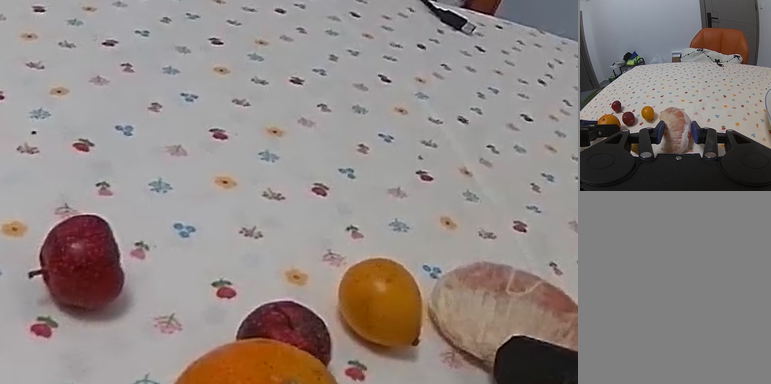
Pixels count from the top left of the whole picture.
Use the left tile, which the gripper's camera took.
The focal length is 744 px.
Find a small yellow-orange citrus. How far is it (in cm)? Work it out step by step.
Position in the image: (379, 301)
Edge pixels: (375, 348), (387, 257)
Span in pixels = sqrt((387 - 375)**2 + (348 - 257)**2) = 92 px
True span ~ 2.7 cm
Distance from the camera = focal length * true span / span in pixels = 744 * 2.7 / 92 = 21.8 cm
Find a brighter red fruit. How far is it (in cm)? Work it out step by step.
Position in the image: (83, 261)
Edge pixels: (57, 224), (107, 307)
Span in pixels = sqrt((107 - 57)**2 + (307 - 224)**2) = 97 px
True span ~ 2.6 cm
Distance from the camera = focal length * true span / span in pixels = 744 * 2.6 / 97 = 19.9 cm
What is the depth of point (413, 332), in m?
0.219
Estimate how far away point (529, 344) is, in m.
0.202
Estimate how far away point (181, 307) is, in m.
0.216
